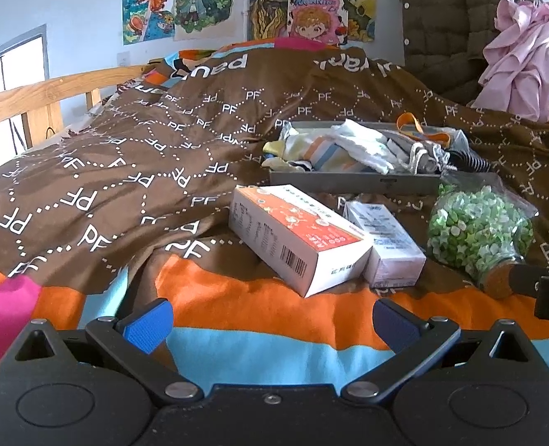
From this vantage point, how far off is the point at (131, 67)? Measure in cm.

About 86.3cm.

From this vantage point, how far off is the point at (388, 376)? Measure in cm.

About 6.3cm.

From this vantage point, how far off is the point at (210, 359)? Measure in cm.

About 16.9cm.

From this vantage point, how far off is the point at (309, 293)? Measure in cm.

About 24.4cm.

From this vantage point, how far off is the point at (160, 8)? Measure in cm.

About 100.7cm.

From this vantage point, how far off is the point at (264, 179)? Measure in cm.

About 46.2cm.

